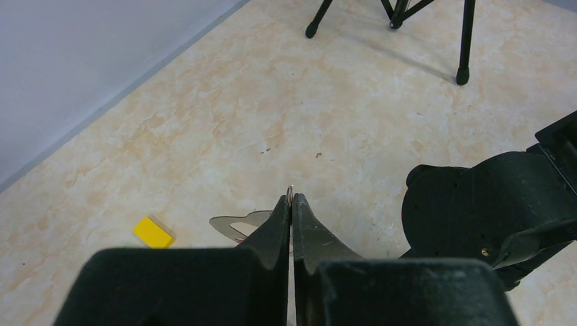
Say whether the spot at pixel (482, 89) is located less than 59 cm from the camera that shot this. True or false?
True.
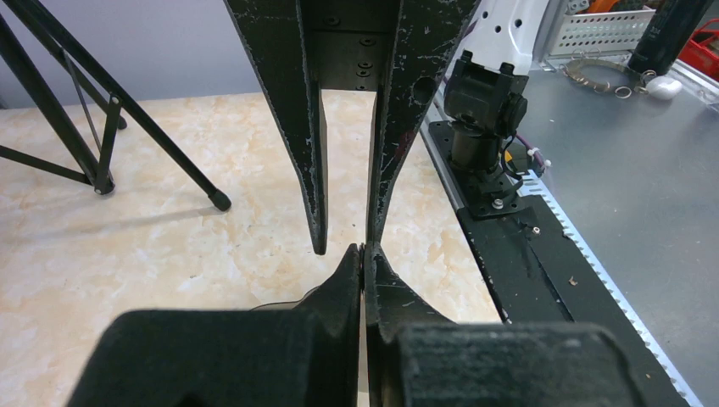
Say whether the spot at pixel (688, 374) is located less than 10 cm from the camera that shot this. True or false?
False.
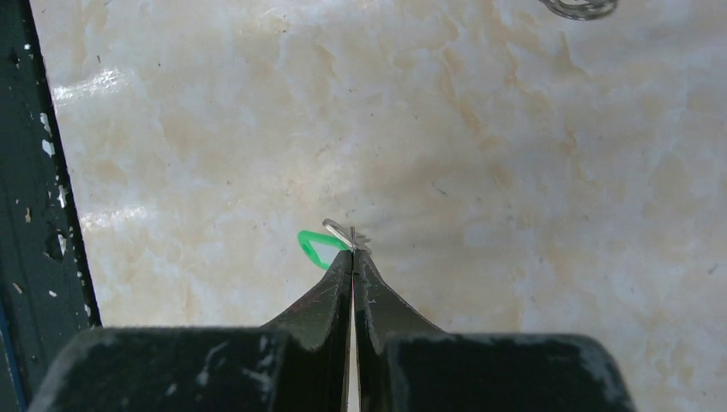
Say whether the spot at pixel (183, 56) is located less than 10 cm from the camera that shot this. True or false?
False.
